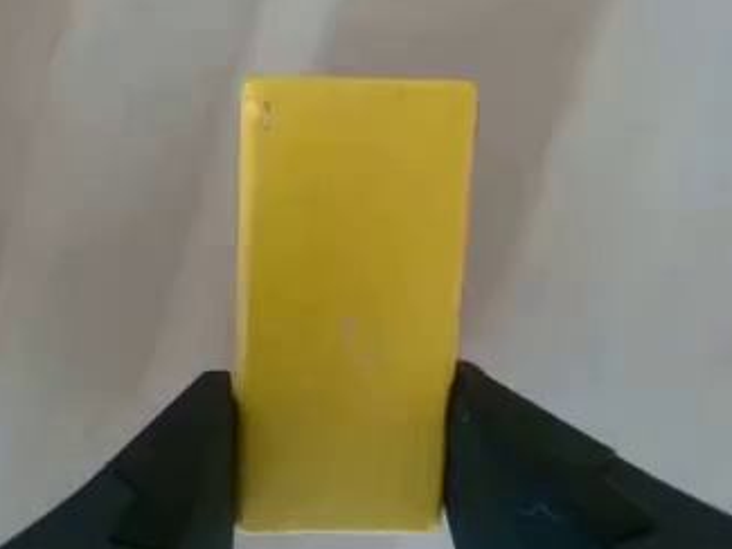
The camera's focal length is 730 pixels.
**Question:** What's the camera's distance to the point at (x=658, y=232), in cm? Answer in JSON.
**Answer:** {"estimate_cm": 14.7}

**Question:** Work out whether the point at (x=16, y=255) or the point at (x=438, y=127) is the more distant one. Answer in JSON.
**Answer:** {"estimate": "point at (x=16, y=255)"}

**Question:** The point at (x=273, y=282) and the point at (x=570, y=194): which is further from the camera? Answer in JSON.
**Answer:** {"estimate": "point at (x=570, y=194)"}

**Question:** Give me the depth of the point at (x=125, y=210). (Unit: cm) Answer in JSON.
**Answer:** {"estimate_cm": 12.9}

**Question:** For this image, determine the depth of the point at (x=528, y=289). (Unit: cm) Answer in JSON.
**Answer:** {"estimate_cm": 14.4}

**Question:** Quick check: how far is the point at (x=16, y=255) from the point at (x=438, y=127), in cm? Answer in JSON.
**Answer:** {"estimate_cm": 8.1}

